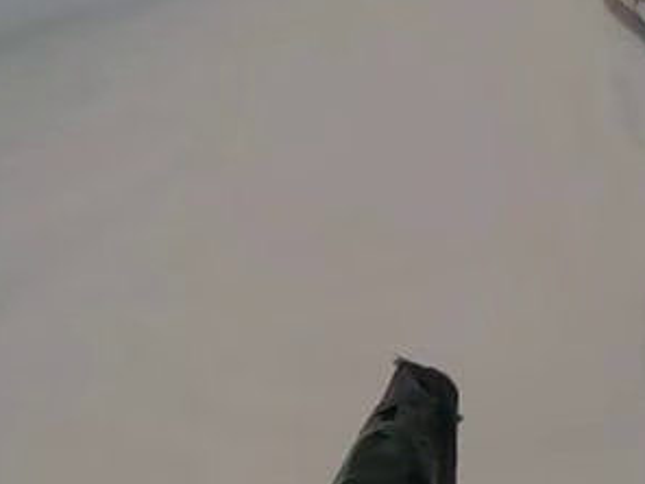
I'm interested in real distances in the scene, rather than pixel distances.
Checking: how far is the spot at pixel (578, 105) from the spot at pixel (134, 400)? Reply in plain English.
They're about 314 millimetres apart.
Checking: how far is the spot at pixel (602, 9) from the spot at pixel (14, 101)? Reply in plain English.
They're about 547 millimetres apart.
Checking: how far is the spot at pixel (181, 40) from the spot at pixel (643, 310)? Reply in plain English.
They're about 573 millimetres apart.
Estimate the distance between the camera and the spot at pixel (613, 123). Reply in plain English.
The spot at pixel (613, 123) sits about 516 millimetres away.
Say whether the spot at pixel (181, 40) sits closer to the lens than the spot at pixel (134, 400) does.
no
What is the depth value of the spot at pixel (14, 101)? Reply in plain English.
Close to 884 millimetres.
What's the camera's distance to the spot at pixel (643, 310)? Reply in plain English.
Close to 399 millimetres.
